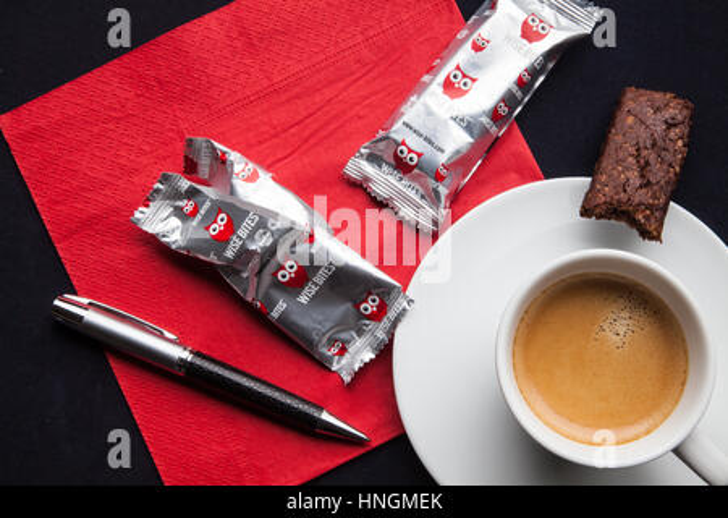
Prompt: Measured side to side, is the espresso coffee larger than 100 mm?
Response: No

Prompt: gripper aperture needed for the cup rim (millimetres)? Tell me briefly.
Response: Around 78 mm across.

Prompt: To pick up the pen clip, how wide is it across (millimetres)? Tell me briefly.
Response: It measures about 3 mm.

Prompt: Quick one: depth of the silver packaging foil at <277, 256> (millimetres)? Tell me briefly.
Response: The camera is 397 mm from the silver packaging foil at <277, 256>.

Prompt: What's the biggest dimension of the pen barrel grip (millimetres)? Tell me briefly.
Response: Roughly 58 mm at its longest.

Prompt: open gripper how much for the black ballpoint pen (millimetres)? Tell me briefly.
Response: About 10 mm, judging by the image.

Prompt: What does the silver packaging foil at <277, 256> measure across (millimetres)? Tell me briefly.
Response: Looks like 45 mm.

